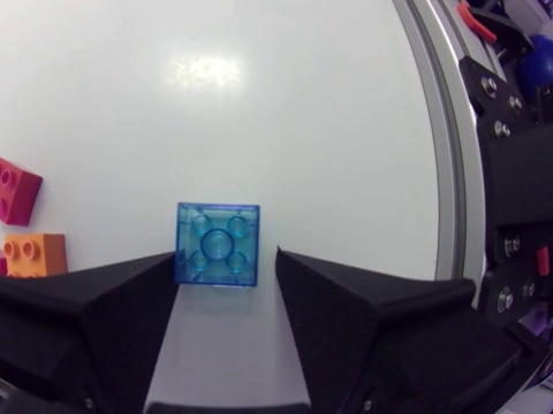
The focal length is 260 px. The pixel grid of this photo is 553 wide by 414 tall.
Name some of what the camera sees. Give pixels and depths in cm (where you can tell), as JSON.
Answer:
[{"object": "clear blue brick", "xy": [216, 240]}, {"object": "orange brick", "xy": [36, 255], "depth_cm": 8.1}]

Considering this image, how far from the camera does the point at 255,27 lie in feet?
0.44

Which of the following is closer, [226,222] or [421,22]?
[226,222]

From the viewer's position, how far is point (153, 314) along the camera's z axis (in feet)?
0.23

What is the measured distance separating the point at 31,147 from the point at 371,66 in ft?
0.72

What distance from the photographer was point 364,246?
0.427ft

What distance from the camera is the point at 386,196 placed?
0.14m

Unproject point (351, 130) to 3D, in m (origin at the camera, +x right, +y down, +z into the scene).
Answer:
(0.043, -0.041, 0.135)

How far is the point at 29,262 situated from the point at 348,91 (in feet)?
0.64

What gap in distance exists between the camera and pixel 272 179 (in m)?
0.12

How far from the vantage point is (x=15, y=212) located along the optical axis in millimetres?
85

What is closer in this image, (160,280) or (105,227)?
(160,280)

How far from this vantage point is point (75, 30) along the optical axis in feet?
0.36

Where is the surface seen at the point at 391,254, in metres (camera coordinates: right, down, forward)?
(0.064, 0.026, 0.133)

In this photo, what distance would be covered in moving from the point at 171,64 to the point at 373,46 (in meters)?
0.13

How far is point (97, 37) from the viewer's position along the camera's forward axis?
4.49 inches

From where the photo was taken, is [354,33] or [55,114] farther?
[354,33]

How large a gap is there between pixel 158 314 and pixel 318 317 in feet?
0.17
